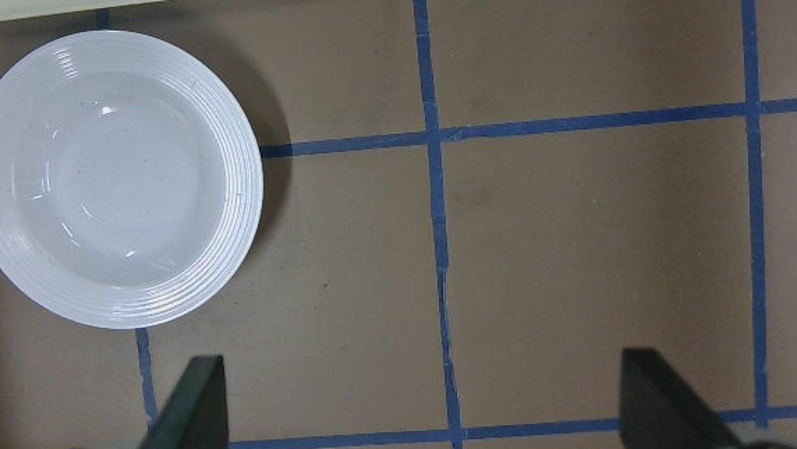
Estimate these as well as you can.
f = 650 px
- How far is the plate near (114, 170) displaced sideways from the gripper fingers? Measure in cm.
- For the plate near (114, 170): 21.2 centimetres to the left.
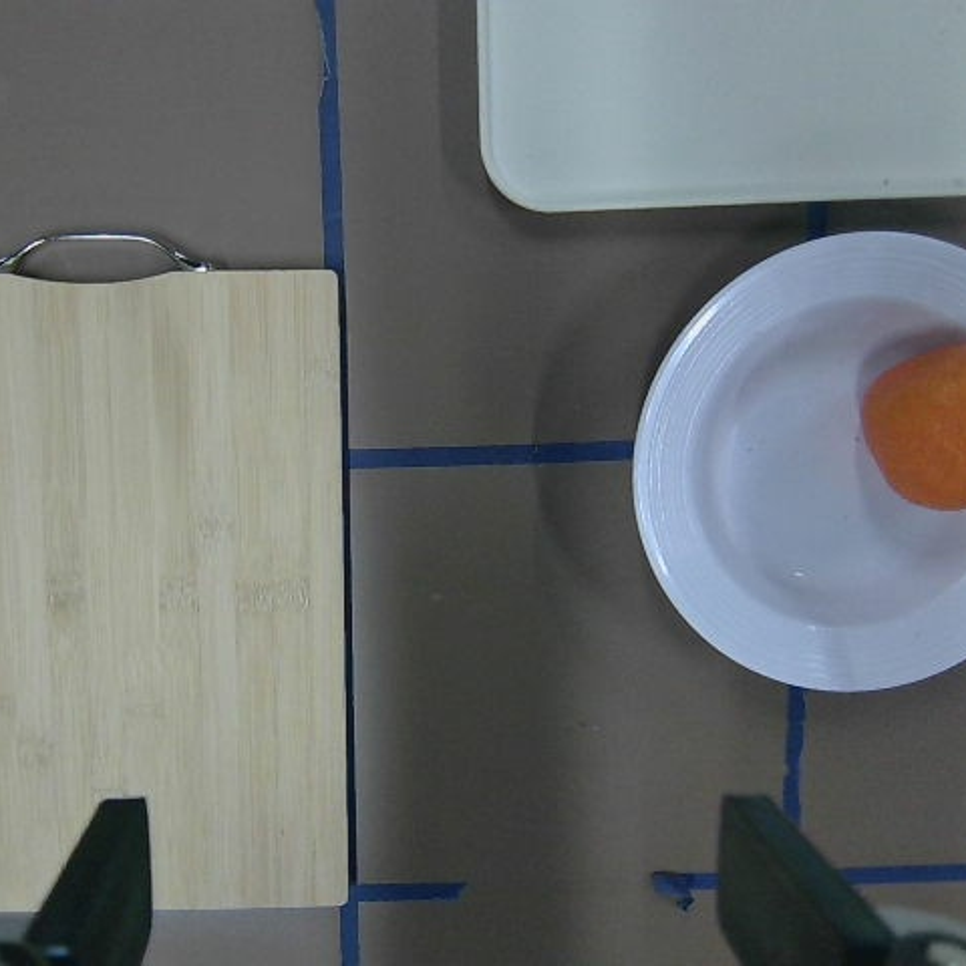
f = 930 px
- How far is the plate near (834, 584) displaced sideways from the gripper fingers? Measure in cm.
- For the plate near (834, 584): 23.0 centimetres to the right.
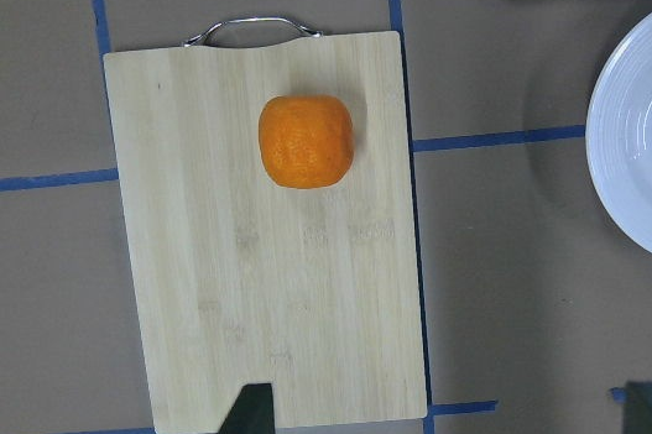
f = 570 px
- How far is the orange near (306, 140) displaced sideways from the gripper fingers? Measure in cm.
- For the orange near (306, 140): 7.9 centimetres to the left.
